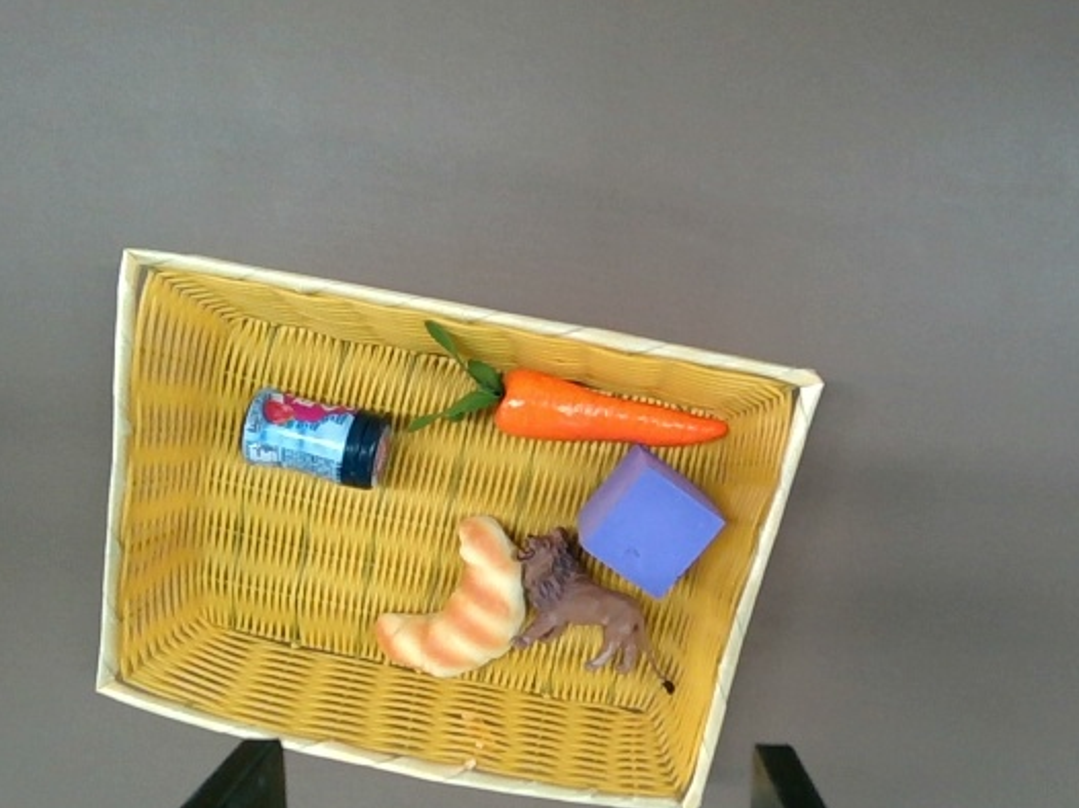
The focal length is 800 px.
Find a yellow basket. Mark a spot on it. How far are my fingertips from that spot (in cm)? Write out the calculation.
Where the fingertips would meet: pixel (526, 761), depth ≈ 16.4 cm
Yellow basket: pixel (175, 593), depth ≈ 53.0 cm
Forward = object depth − fingertip depth = 53.0 − 16.4 = 36.6 cm
Right of the fingertips ≈ -26.0 cm
Down from the fingertips ≈ 2.1 cm
Distance = √(forward² + right² + down²) = √(36.6² + (-26.0)² + 2.1²) = 44.9 cm
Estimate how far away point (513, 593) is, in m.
0.51
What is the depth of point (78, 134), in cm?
48.1
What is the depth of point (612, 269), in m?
0.49
